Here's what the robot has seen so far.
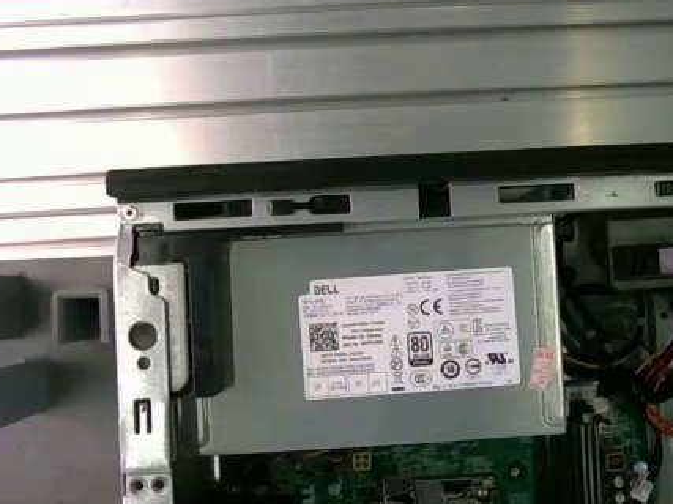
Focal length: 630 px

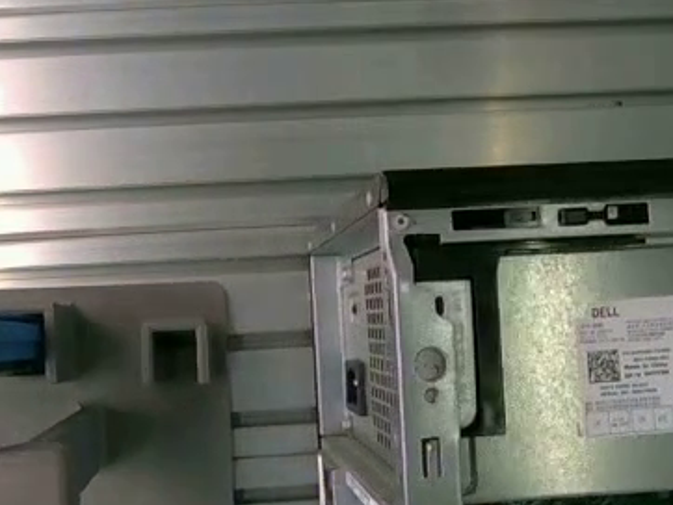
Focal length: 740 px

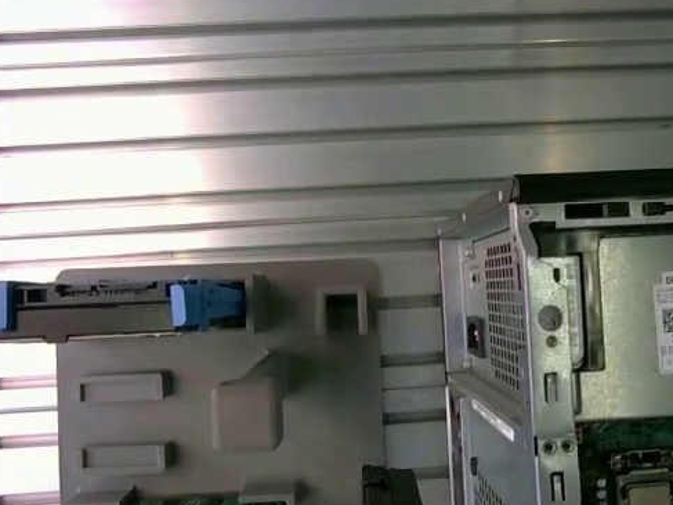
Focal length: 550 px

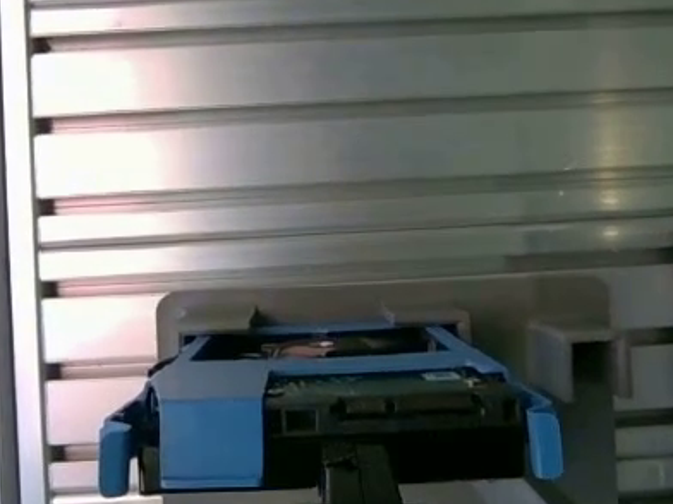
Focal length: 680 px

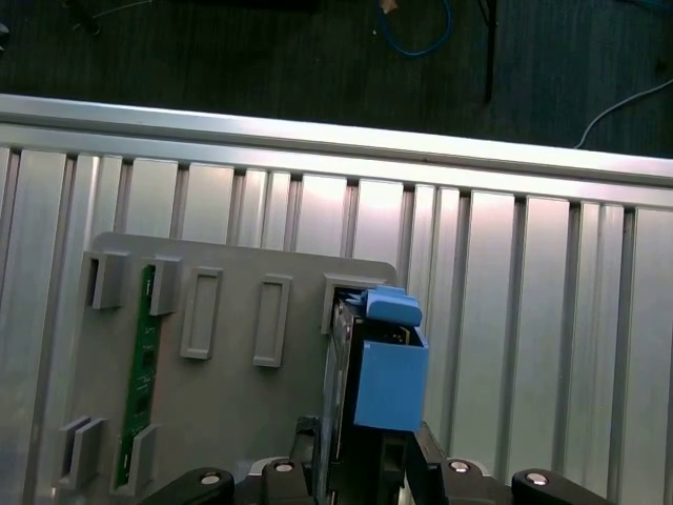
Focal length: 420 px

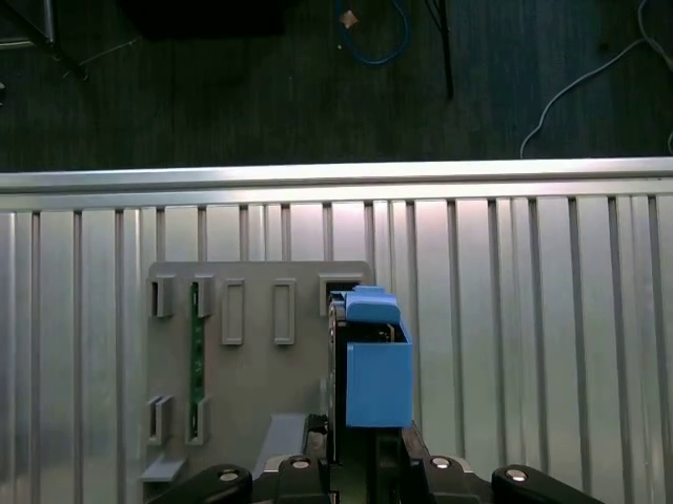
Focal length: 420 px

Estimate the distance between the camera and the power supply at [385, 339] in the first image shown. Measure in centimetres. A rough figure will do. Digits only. 22
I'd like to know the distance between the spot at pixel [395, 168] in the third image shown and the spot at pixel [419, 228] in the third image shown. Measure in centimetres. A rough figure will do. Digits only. 5
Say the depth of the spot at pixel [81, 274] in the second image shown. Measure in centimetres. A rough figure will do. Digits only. 36
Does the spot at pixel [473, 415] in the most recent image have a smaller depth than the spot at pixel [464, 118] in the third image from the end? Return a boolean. false
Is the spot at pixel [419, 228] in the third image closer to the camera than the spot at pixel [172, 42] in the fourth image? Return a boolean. false
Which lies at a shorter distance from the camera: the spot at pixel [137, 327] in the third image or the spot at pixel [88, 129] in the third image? spot at pixel [137, 327] in the third image
